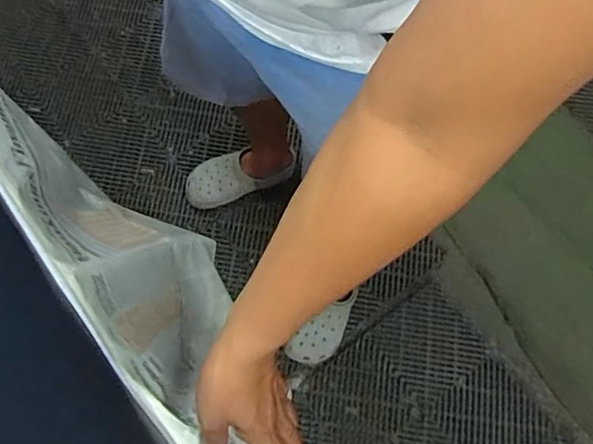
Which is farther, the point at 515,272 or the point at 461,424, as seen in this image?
the point at 515,272

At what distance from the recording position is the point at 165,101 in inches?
57.28

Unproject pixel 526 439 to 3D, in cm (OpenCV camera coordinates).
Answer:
(50.2, 47.7, 128.6)

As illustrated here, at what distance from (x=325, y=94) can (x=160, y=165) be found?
0.884m

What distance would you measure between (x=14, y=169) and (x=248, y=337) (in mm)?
307

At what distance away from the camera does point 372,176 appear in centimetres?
32.8

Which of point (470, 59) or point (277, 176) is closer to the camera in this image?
point (470, 59)

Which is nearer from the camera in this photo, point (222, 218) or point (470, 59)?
point (470, 59)

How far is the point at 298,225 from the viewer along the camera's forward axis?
384 millimetres

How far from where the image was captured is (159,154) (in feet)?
4.592

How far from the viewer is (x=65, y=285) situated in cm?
48.5

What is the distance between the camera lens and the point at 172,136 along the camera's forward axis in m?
1.421

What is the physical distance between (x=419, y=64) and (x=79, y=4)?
149.7 centimetres

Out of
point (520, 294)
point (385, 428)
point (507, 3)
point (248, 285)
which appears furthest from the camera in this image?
point (520, 294)

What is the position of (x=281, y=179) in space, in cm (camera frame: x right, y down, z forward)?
(-4.0, -10.8, 136.3)

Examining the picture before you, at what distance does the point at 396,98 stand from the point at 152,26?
137.6 centimetres

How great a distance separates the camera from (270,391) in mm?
491

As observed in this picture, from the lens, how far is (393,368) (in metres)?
1.304

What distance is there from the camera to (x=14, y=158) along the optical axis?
54.4 cm

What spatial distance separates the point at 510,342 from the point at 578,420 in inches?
8.26

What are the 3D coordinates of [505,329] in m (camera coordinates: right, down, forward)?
(0.486, 0.250, 1.347)

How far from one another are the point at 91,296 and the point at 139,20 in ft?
3.985

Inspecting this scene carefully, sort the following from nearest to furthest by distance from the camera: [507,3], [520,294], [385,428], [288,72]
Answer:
[507,3] < [288,72] < [385,428] < [520,294]
